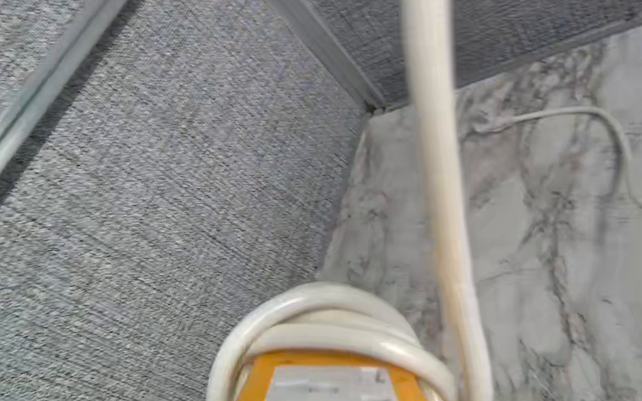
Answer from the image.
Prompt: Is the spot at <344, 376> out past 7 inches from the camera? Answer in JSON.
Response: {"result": false}

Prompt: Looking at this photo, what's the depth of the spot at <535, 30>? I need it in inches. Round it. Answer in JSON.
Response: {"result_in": 28}

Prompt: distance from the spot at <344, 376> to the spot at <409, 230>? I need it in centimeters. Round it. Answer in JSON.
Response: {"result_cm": 56}

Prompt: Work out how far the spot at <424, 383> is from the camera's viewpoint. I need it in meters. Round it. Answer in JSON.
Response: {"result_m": 0.10}

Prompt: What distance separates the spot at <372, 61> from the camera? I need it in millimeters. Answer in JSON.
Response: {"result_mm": 866}

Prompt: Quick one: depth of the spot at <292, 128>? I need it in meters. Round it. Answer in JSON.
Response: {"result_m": 0.79}

